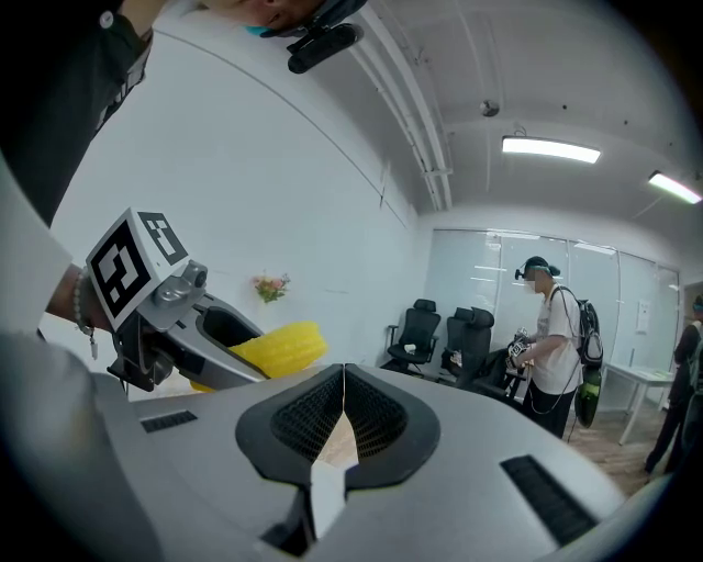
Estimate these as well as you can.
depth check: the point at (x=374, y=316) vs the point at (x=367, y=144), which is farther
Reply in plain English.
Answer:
The farther one is the point at (x=374, y=316).
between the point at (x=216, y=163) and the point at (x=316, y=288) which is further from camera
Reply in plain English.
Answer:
My answer is the point at (x=316, y=288).
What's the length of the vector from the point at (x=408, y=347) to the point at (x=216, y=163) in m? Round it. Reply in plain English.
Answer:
Just about 2.4m.
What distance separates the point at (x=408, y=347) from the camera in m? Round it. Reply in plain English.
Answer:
2.0m, roughly.
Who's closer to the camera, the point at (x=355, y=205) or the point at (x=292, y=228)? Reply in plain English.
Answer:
The point at (x=292, y=228) is in front.
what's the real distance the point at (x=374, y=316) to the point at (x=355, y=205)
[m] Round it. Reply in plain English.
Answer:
Roughly 1.1m.
